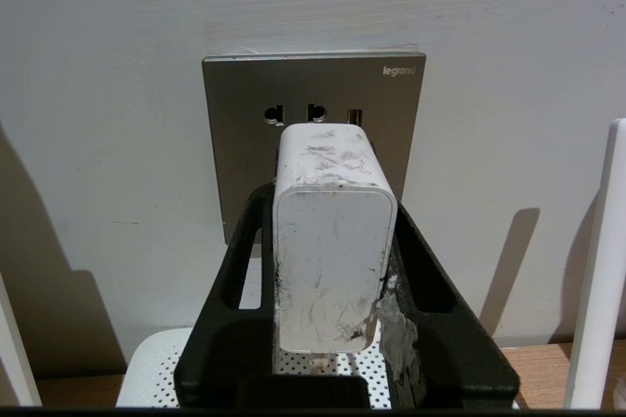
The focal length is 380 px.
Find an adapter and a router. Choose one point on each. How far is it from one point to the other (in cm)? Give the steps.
Adapter: pixel (331, 244), depth: about 9.5 cm
Router: pixel (151, 371), depth: about 20.8 cm
Difference across the image: about 11.9 cm
Depth difference = 20.8 - 9.5 = 11.3 cm
Straight-line distance = sqrt(difference across the image^2 + depth difference^2) = sqrt(11.9^2 + 11.3^2) = 16.4 cm
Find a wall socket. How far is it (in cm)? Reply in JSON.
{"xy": [244, 116], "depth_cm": 15.6}
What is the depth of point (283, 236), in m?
0.094
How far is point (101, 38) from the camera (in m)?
0.145
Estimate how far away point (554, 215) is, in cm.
20.7
